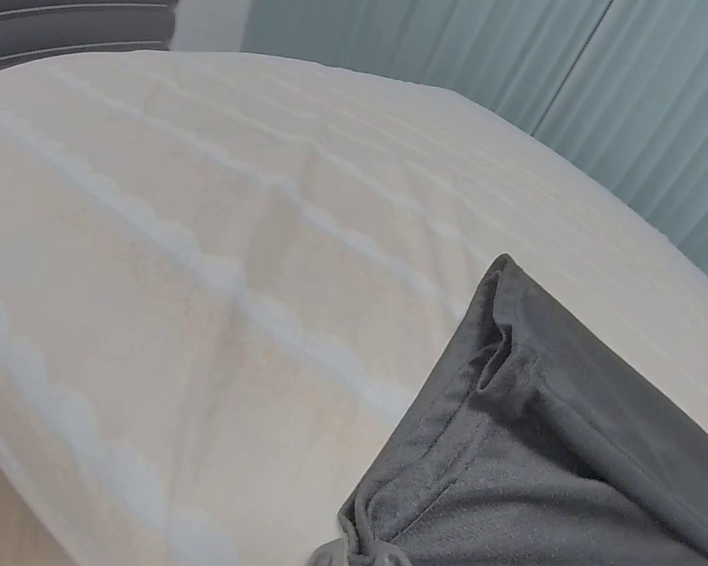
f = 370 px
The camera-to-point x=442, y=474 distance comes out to 10.4 cm.
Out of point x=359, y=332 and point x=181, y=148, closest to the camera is point x=359, y=332.
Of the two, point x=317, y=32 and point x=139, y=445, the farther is point x=317, y=32.
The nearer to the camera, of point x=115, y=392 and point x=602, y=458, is point x=115, y=392.
